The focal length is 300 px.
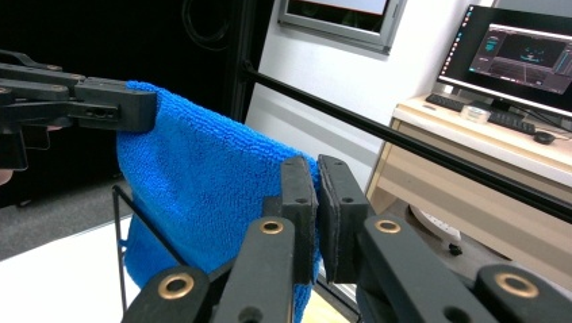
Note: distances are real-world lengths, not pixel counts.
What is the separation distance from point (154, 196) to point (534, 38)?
1605 millimetres

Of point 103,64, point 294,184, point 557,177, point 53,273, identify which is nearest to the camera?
point 294,184

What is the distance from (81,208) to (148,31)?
2.849ft

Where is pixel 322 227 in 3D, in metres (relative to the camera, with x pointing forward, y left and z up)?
(0.089, -0.011, -0.020)

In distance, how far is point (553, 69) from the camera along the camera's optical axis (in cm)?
119.1

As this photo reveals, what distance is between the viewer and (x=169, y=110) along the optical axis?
6.81 inches

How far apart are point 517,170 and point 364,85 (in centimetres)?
65.3

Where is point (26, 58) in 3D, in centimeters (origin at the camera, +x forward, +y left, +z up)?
(17.8, 15.9, 6.3)

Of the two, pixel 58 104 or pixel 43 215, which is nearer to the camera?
pixel 58 104

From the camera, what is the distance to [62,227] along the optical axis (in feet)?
4.11

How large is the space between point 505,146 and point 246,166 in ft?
3.94

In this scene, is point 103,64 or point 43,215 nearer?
point 103,64

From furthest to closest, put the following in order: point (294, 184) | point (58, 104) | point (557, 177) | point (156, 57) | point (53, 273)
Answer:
point (156, 57) > point (557, 177) > point (53, 273) > point (58, 104) > point (294, 184)

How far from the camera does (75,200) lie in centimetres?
140.0

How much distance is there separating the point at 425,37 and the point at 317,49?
0.48 metres

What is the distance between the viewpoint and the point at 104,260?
0.46 m

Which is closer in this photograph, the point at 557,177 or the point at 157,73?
the point at 557,177

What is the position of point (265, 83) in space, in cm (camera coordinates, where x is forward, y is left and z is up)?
(130.5, 9.1, 34.9)

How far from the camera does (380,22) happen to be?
1.18 metres

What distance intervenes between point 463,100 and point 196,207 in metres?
1.60

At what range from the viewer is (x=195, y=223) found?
16.8 centimetres

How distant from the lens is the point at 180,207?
0.572ft

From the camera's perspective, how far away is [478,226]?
118.1 cm
